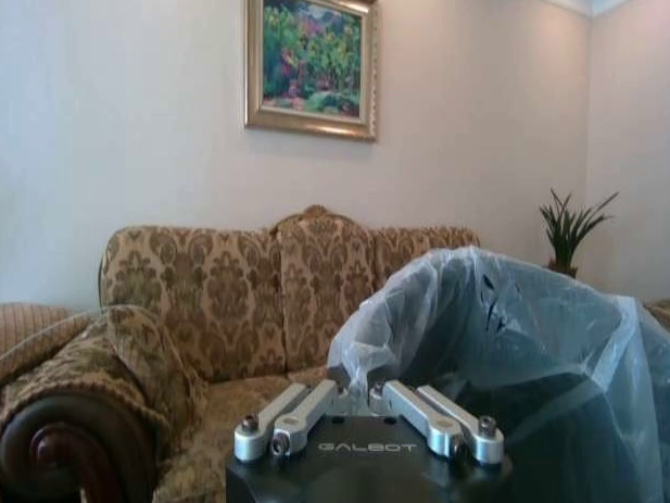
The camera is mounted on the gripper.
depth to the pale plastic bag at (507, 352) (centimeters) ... 26.6
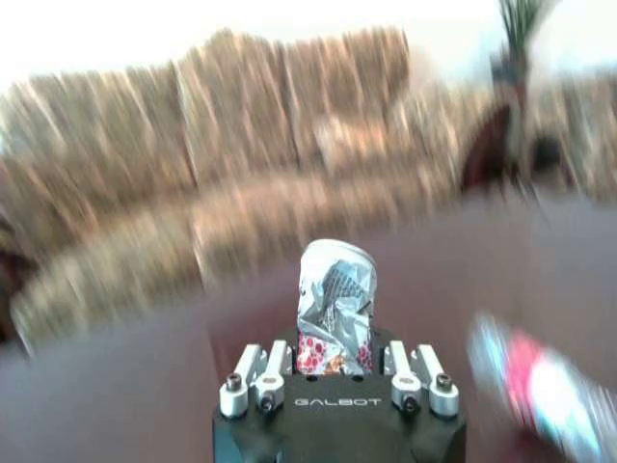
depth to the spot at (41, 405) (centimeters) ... 50.6
